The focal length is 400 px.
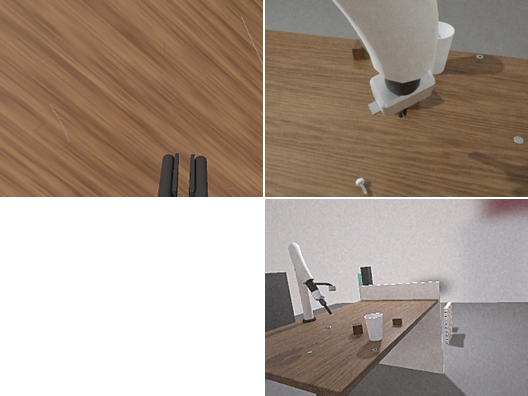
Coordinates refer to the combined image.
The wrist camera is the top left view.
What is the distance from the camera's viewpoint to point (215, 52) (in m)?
0.235

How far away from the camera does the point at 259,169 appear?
238 mm

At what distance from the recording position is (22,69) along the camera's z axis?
0.226 metres

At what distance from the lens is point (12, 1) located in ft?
0.739

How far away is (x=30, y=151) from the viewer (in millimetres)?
226
